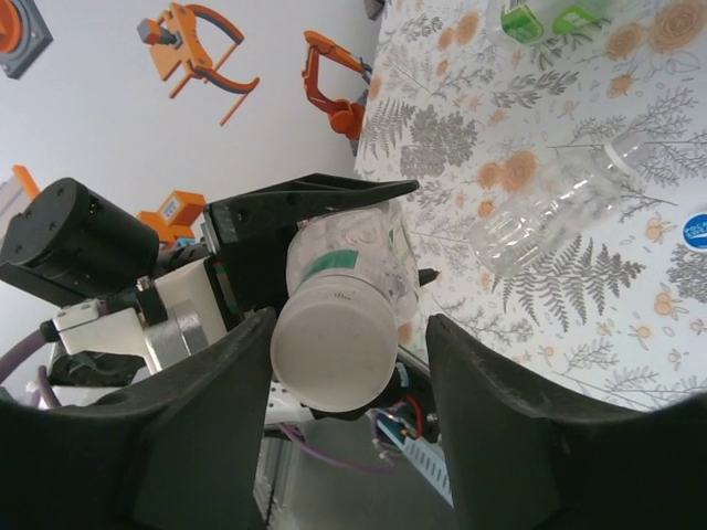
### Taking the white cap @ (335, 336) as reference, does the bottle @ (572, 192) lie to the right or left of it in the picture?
Right.

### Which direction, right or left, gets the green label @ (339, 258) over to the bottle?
Right.

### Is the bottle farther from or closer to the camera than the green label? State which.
Farther.

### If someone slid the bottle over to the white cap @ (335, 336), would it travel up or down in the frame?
Down.

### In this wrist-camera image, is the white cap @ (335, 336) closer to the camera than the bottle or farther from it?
Closer.

